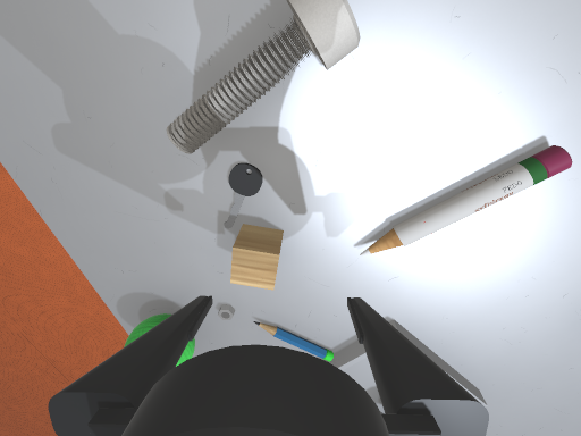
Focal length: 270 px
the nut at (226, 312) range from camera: 0.25 m
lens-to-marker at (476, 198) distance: 0.17 m
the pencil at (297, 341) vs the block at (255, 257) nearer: the block
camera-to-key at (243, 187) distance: 0.19 m
